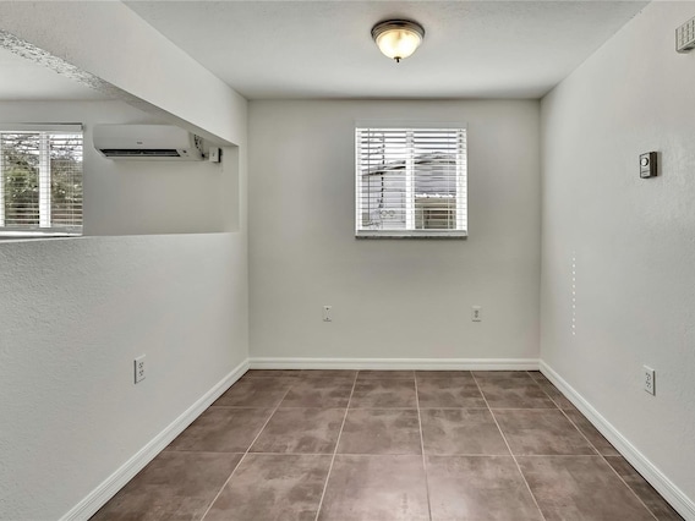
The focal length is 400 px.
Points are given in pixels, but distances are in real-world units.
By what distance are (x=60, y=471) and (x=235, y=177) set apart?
7.69 ft

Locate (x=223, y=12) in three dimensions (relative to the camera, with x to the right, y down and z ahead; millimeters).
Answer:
(-636, -1274, 2101)

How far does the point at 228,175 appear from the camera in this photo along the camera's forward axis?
134 inches

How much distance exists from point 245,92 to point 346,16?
4.83 feet

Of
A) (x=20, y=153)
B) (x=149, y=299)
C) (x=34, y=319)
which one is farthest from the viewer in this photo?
(x=20, y=153)

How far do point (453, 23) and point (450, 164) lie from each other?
1.48m

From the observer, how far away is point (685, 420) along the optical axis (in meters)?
1.69

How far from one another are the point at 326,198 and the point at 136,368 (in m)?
2.04

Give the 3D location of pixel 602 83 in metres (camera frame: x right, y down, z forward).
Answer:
(1.56, -1.08, 2.42)

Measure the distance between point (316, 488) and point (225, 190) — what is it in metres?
2.41

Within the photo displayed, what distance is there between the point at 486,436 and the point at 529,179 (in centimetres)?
221

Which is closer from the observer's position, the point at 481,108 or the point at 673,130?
the point at 673,130

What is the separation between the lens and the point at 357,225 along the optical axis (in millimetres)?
3573

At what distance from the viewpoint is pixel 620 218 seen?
2.22 meters

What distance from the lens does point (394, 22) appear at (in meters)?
2.15

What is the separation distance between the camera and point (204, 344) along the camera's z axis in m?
2.86

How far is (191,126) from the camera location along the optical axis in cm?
269

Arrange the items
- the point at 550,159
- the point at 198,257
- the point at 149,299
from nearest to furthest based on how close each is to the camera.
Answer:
1. the point at 149,299
2. the point at 198,257
3. the point at 550,159

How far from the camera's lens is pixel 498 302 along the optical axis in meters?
3.52

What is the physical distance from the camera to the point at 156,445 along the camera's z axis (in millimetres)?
2238

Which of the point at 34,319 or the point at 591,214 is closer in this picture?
the point at 34,319

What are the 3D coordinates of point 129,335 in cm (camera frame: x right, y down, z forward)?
(-109, 38, 206)

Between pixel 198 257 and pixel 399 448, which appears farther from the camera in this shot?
pixel 198 257
